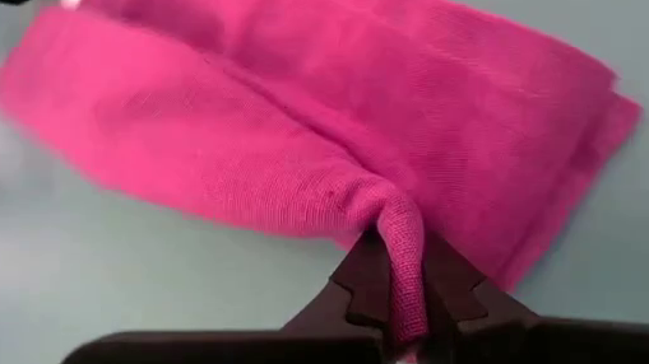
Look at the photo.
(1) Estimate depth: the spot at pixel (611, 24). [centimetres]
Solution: I'd say 10 centimetres.
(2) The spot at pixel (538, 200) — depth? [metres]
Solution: The camera is 0.12 metres from the spot at pixel (538, 200).
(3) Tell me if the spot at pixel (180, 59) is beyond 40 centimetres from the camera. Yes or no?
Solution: no
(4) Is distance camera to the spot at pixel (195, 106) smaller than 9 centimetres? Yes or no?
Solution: no
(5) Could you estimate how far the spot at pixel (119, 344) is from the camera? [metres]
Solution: I'd estimate 0.04 metres.
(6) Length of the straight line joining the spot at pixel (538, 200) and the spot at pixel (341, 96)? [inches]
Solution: About 3 inches apart.
